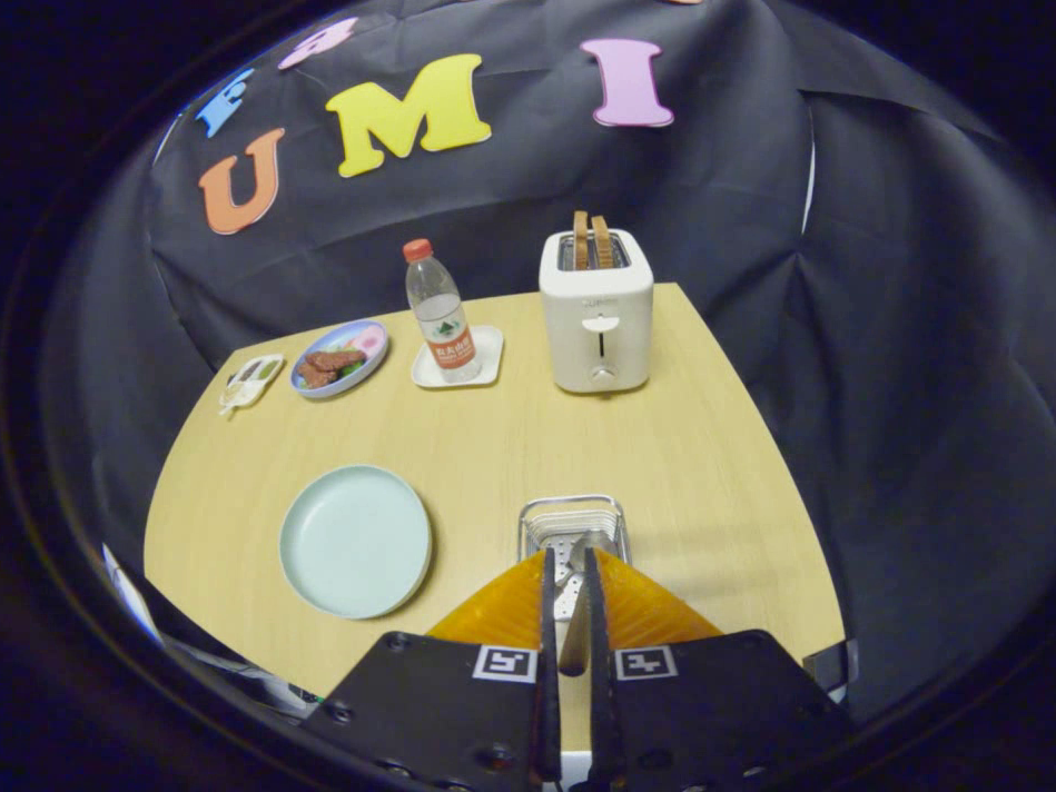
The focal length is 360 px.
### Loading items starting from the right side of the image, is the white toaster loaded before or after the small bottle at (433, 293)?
Before.

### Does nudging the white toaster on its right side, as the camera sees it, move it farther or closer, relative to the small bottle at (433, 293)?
Closer.

